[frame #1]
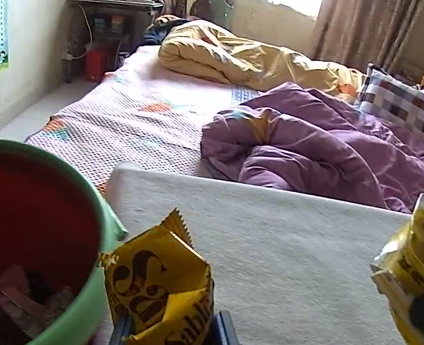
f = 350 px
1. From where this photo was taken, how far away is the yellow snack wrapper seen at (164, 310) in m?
0.10 meters
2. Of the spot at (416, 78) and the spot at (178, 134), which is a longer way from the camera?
the spot at (416, 78)
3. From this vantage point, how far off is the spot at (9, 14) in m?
1.60 meters
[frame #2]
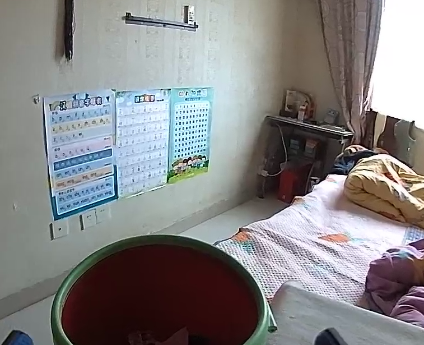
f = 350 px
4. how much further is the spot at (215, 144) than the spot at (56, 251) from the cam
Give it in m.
0.84 meters
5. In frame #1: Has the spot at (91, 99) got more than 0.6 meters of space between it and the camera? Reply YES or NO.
YES
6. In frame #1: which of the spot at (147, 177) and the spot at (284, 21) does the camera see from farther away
the spot at (284, 21)
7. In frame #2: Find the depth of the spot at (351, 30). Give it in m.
2.52 meters
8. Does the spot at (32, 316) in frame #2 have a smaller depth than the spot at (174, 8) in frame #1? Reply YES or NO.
YES
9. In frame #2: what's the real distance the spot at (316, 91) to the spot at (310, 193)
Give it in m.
1.44 meters
